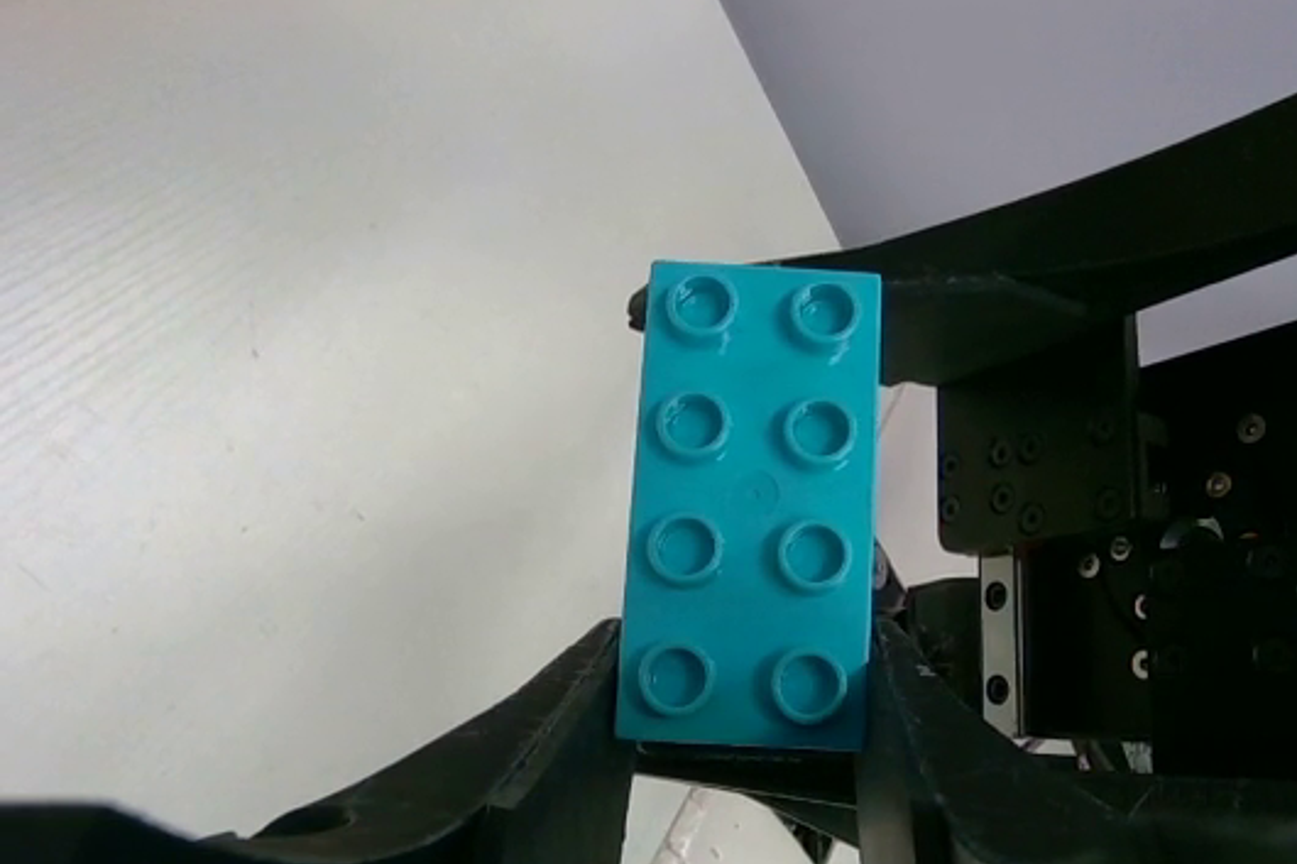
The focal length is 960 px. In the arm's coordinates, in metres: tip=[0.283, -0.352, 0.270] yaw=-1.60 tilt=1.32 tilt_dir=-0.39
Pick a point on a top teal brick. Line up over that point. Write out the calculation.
Top teal brick: at (752, 500)
Spot straight below the gripper: (110, 704)
Offset right in the picture ≈ -0.019 m, after correcting for the viewing angle (in raw pixels, the point is right of the landing spot)
Offset up in the picture ≈ 0.014 m
Picture right, in the arm's axes = (cos(yaw), sin(yaw)) = (cos(-1.60), sin(-1.60)) = (-0.029, -1.000)
Picture up, in the arm's axes = (-sin(yaw), cos(yaw)) = (1.000, -0.029)
Move = offset right · picture right + offset up · picture up = -0.019 · (-0.029, -1.000) + 0.014 · (1.000, -0.029) = (0.015, 0.019) m
New position = tip + move = (0.283, -0.352) + (0.015, 0.019) = (0.298, -0.333) m
Length of the move = √(0.015² + 0.019²) = 0.024 m
Lined up already (within 0.02 m)? 0.024 ≥ 0.02, so no
